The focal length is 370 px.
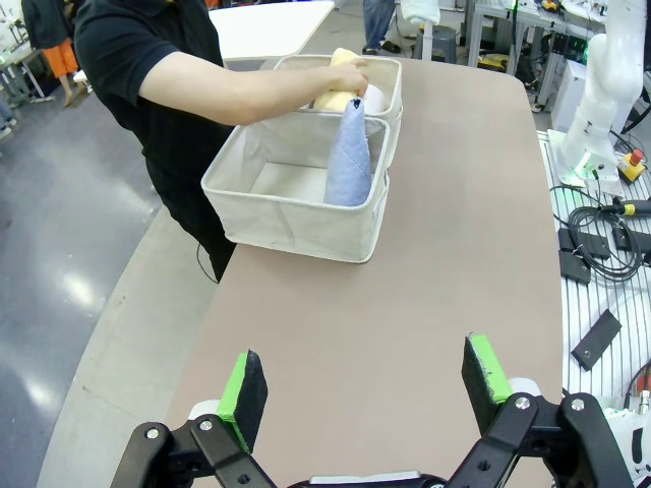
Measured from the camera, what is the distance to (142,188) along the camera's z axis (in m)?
2.109

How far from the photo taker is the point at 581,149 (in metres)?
0.813

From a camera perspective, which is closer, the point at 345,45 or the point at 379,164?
the point at 379,164

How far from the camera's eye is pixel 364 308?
1.898 feet

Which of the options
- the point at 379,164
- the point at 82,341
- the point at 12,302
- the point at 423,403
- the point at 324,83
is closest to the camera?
the point at 423,403

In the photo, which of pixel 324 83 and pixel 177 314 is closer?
pixel 324 83

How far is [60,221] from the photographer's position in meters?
2.055

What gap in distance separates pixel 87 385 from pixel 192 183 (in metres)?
1.299

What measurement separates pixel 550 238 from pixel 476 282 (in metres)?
0.196

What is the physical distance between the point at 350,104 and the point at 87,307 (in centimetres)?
179.3

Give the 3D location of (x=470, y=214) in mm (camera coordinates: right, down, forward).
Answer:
(278, -65, 661)

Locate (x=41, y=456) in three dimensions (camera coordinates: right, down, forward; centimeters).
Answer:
(-139.9, 103.4, 120.5)

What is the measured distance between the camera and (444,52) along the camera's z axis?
2290 mm

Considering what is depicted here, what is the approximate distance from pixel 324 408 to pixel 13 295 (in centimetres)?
237.6

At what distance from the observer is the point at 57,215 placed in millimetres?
2093

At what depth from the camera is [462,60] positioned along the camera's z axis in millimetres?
2429

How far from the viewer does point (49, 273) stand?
1.822 meters

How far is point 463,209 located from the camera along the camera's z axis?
668mm

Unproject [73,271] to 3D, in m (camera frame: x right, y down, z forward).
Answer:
(-1.465, 0.140, 1.807)

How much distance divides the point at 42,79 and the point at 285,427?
16.958 ft

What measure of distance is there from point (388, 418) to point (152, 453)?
465 mm

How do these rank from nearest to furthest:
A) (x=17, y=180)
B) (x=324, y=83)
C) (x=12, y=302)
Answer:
1. (x=324, y=83)
2. (x=12, y=302)
3. (x=17, y=180)

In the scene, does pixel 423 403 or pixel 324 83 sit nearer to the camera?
pixel 423 403
